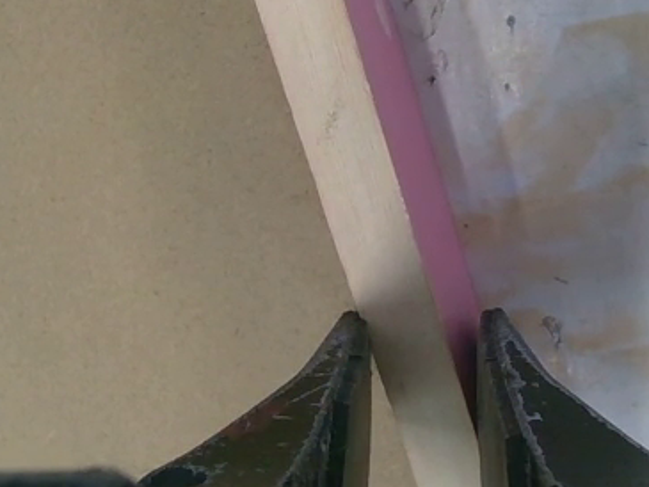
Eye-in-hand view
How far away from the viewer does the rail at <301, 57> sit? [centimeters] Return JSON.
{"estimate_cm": 13.2}
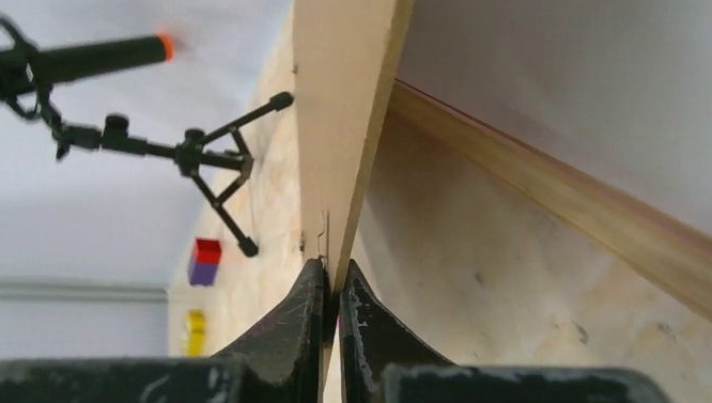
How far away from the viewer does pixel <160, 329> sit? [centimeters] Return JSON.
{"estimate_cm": 91.8}
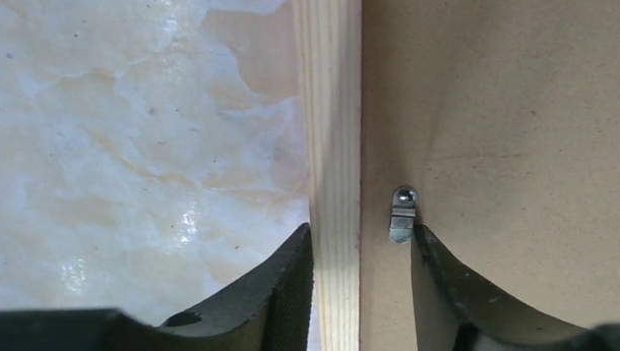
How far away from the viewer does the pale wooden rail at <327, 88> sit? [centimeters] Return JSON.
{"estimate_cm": 12.8}
